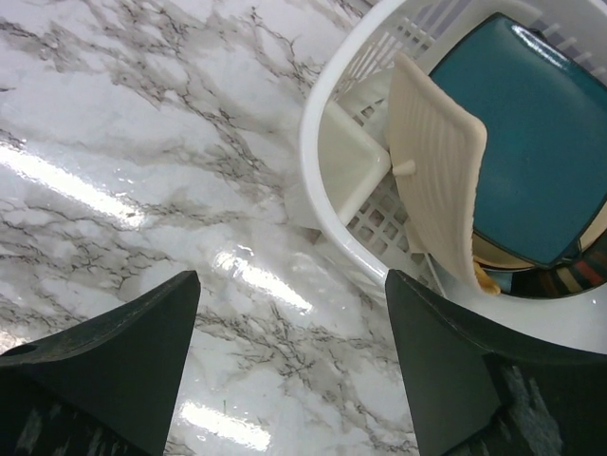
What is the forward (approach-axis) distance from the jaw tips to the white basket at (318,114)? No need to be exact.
Around 12 centimeters
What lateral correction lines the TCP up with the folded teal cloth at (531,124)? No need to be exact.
Right: 20 centimeters
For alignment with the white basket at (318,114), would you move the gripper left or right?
Right
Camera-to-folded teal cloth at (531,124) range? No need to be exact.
Around 31 centimeters
